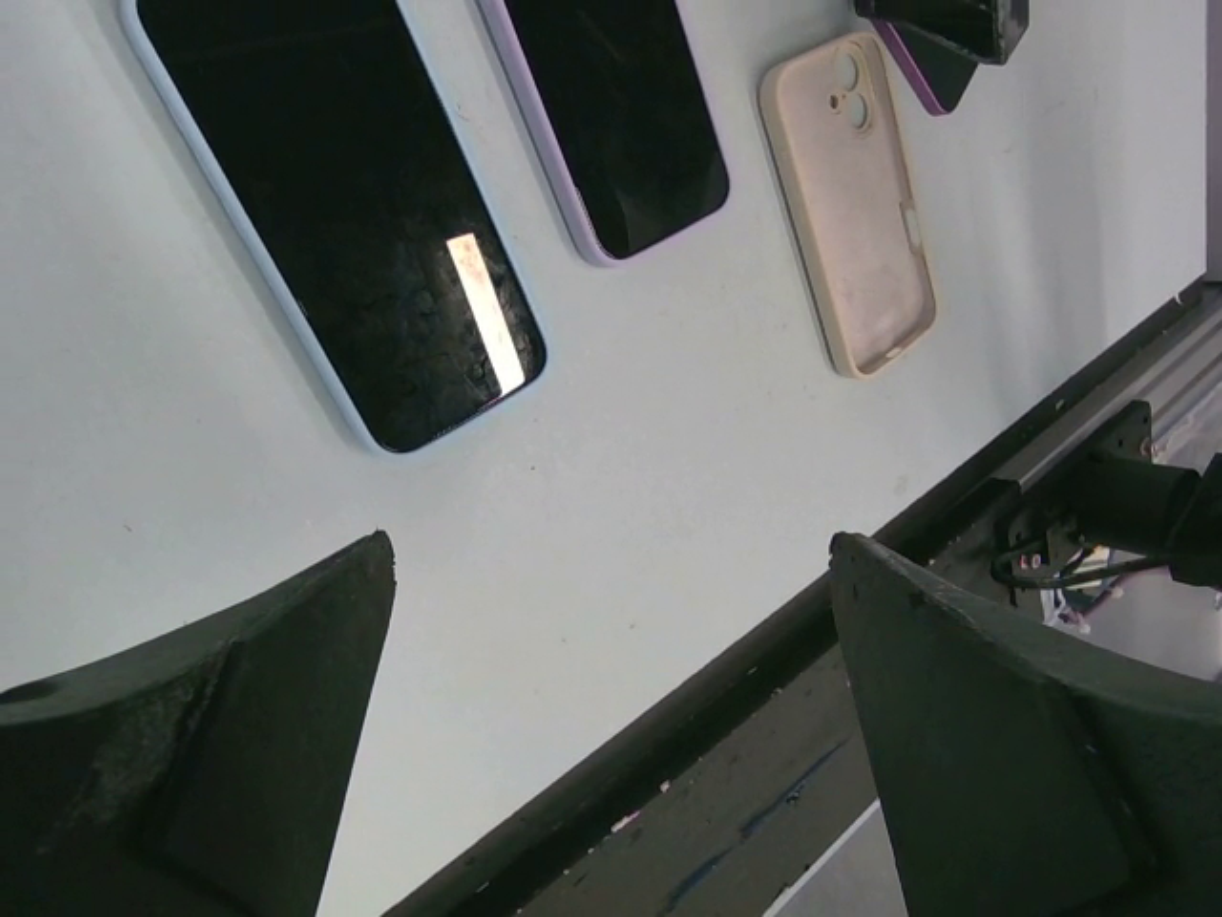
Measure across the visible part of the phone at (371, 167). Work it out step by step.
True size: about 7.2 cm
Opposite edges: (244, 240), (448, 124)
Apparent size = sqrt((448 - 244)^2 + (240 - 124)^2) = 235 px
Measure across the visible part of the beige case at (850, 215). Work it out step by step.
True size: about 15.4 cm
Opposite edges: (816, 51), (881, 365)
Apparent size = sqrt((881 - 816)^2 + (365 - 51)^2) = 321 px
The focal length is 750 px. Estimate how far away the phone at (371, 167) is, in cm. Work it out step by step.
Distance from the camera = focal length * true size / apparent size = 750 * 7.2 / 235 = 23.0 cm
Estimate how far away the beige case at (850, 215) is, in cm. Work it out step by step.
Distance from the camera = focal length * true size / apparent size = 750 * 15.4 / 321 = 36.0 cm
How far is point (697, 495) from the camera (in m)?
0.34
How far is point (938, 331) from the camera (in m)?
0.42
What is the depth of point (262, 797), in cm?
9.5
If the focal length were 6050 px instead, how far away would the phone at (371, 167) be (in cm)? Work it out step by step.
Distance from the camera = focal length * true size / apparent size = 6050 * 7.2 / 235 = 185.4 cm
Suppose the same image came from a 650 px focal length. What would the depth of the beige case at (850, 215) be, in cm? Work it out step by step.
Distance from the camera = focal length * true size / apparent size = 650 * 15.4 / 321 = 31.2 cm
